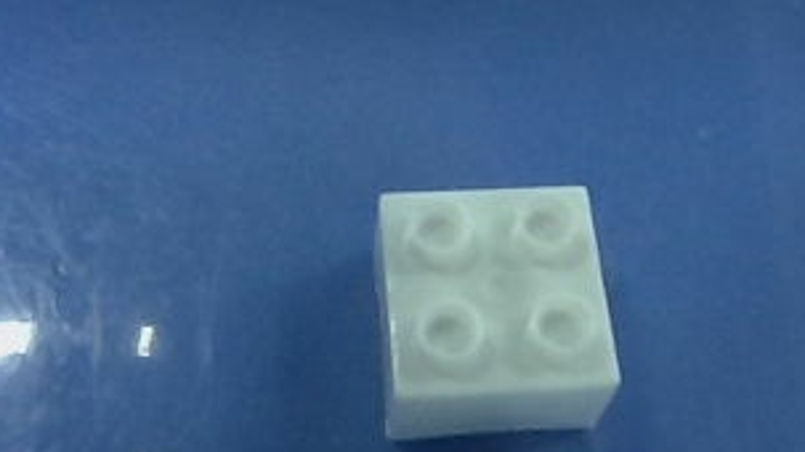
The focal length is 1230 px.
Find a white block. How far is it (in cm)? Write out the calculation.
Position in the image: (500, 344)
Endpoints: (491, 189), (503, 428)
Apparent span = √((503 - 491)² + (428 - 189)²) = 239 px
Actual span ≈ 3.5 cm
Distance from the camera = focal length · actual span / apparent span = 1230 · 3.5 / 239 = 18.0 cm
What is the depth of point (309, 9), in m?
0.224
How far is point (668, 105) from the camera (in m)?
0.221
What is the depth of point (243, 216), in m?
0.202
